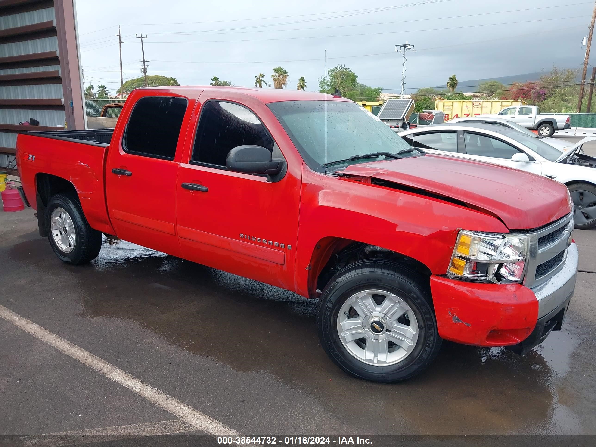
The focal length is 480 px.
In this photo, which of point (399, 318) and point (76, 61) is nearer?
point (399, 318)

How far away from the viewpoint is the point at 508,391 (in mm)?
3209

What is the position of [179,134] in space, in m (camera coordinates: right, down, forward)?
(-1.02, -0.77, 4.13)

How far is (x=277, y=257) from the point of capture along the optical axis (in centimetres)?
357

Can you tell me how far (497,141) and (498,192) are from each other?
5251mm

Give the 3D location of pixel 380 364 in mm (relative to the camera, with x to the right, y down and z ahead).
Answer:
(555, 955, 3227)

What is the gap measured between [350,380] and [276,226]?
1.20 metres

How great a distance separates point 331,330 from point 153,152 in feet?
7.55

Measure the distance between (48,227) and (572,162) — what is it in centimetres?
769

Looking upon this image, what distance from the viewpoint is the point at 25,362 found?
11.3 feet

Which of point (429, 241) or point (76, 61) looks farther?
point (76, 61)

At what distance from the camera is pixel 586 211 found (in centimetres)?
747

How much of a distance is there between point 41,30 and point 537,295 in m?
10.4

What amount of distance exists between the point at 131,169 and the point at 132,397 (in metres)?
2.17

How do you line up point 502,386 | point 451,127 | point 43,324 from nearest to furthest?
point 502,386 → point 43,324 → point 451,127

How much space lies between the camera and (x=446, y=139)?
320 inches

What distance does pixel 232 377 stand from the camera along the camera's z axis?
331 cm

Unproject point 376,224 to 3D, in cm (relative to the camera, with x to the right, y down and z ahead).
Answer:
(49, 1, 300)

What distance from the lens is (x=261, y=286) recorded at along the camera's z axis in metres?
5.03

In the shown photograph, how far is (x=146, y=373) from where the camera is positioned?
3.33m

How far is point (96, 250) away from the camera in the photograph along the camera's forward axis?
17.6ft

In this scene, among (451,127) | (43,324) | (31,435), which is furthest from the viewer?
(451,127)

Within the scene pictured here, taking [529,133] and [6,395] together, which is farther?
[529,133]
